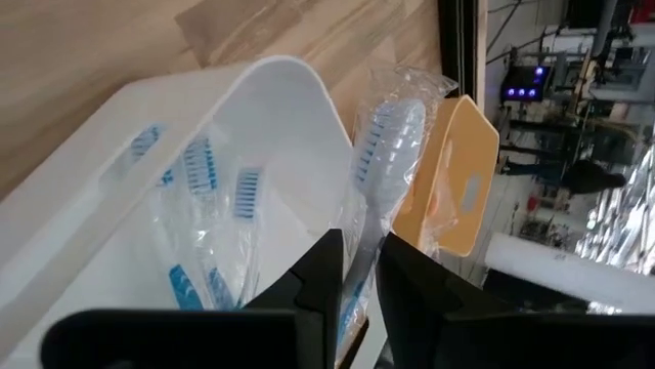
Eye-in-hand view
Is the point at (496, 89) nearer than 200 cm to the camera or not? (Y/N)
N.

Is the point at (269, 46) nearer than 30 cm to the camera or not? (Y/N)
Y.

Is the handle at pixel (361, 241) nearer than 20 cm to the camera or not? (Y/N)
Y.

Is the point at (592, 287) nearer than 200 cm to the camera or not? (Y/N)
N.

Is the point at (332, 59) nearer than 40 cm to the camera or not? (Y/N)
Y.

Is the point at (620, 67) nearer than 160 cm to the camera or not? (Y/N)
N.

